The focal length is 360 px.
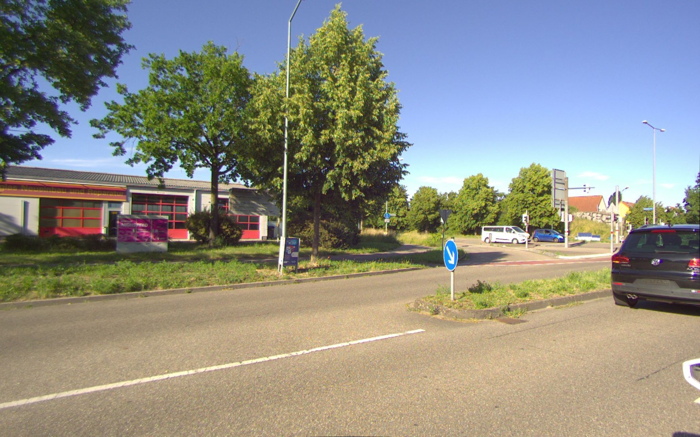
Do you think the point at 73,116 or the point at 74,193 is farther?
the point at 74,193

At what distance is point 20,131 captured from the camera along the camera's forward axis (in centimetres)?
1548

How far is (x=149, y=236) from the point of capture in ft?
53.9

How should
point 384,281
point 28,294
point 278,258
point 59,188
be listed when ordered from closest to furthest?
1. point 28,294
2. point 384,281
3. point 278,258
4. point 59,188

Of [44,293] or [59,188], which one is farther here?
[59,188]

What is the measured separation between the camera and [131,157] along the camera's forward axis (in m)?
16.2

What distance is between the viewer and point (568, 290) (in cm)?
810

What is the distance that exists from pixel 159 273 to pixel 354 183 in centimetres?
789

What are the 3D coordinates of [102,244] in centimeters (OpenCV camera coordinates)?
(-1193, 110, 1714)

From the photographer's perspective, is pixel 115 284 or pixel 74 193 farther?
pixel 74 193

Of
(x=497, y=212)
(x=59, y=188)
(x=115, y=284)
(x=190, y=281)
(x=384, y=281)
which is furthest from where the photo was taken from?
(x=497, y=212)

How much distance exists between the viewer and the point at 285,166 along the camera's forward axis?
496 inches

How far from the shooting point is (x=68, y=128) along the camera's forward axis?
33.7 ft

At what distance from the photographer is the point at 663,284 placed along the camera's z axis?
6.20m

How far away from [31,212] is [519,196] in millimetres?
60897

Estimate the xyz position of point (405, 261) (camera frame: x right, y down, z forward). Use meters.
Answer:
(2.32, 1.70, 15.76)

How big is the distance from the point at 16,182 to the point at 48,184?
1.61 meters

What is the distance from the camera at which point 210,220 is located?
19.2 meters

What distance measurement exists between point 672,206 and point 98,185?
89.8 m

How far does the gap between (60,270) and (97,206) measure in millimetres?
19470

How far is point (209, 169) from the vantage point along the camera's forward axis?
19.2 m

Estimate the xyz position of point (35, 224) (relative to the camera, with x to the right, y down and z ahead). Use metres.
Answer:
(-21.22, 0.24, 24.00)

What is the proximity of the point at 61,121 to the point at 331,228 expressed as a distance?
554 inches
